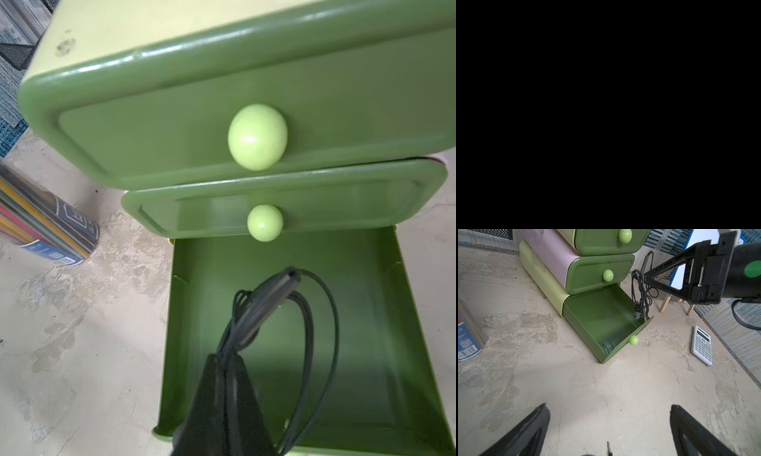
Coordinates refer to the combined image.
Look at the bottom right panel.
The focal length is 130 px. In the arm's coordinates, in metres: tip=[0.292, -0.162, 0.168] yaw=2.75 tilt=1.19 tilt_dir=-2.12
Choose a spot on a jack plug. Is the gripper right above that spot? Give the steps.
Jack plug: at (609, 447)
Going straight down, the gripper lands at: (576, 432)
Error right in the picture ≈ 0.055 m
Error up in the picture ≈ -0.018 m
Picture right, in the arm's axes = (cos(yaw), sin(yaw)) = (cos(2.75), sin(2.75)) = (-0.924, 0.382)
Picture up, in the arm's axes = (-sin(yaw), cos(yaw)) = (-0.382, -0.924)
Move = error right · picture right + error up · picture up = 0.055 · (-0.924, 0.382) + (-0.018) · (-0.382, -0.924) = (-0.044, 0.038) m
New position = tip + move = (0.292, -0.162) + (-0.044, 0.038) = (0.248, -0.124) m
Length of the move = √((-0.044)² + 0.038²) = 0.058 m
Lined up (within 0.02 m)? 0.058 ≥ 0.02, so no
